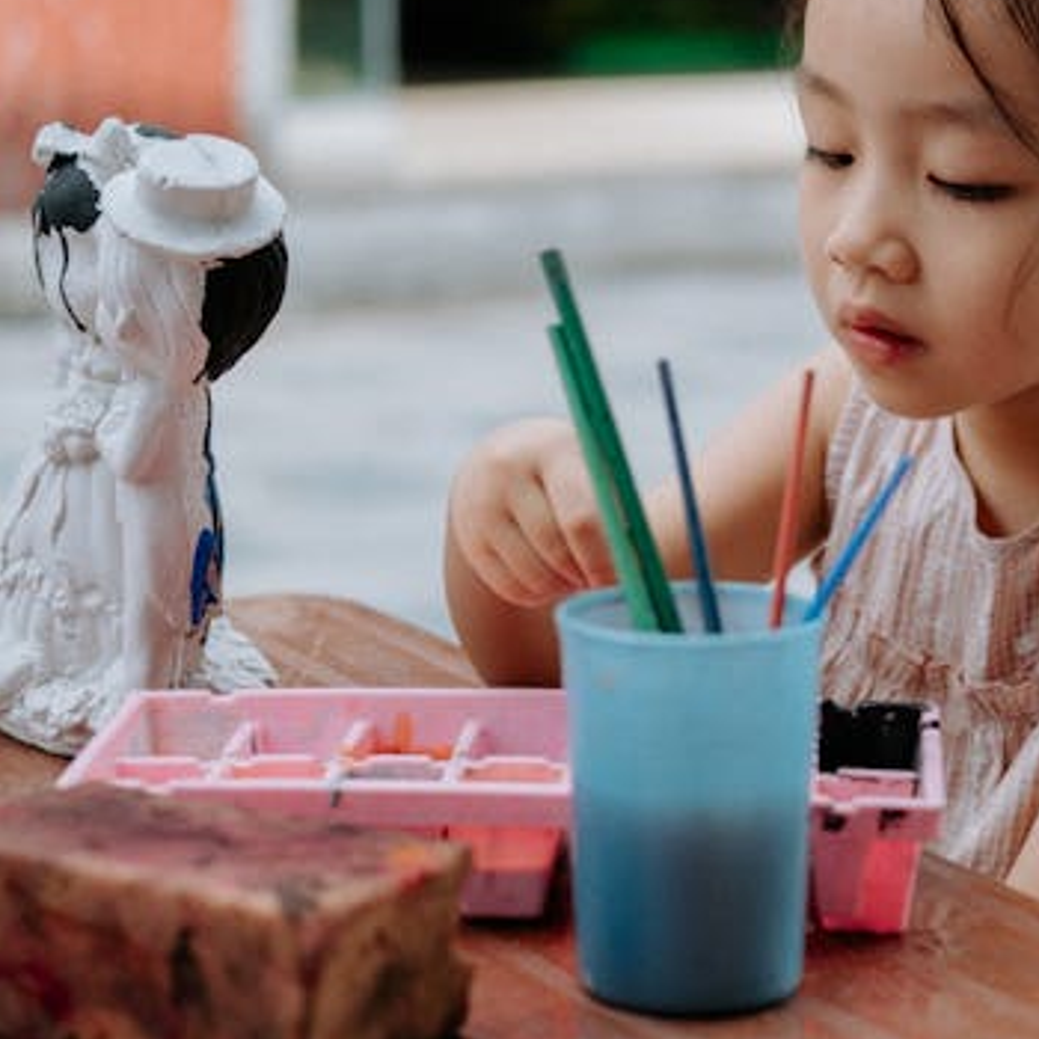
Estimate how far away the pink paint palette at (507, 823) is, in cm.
97.0
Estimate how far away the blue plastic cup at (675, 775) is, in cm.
83.4
